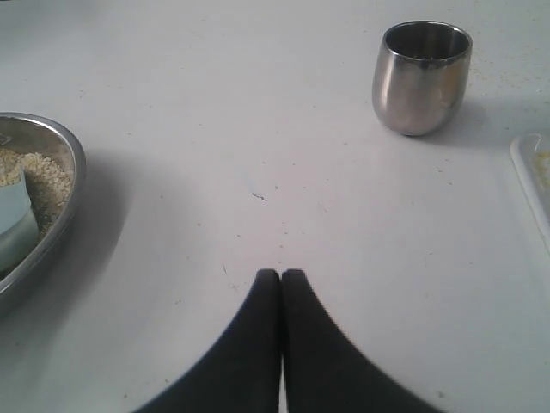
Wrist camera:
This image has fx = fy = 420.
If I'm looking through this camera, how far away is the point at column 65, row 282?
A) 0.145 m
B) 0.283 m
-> B
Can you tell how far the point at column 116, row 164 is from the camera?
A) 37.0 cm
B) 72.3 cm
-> A
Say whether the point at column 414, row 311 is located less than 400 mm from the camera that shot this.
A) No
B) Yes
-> B
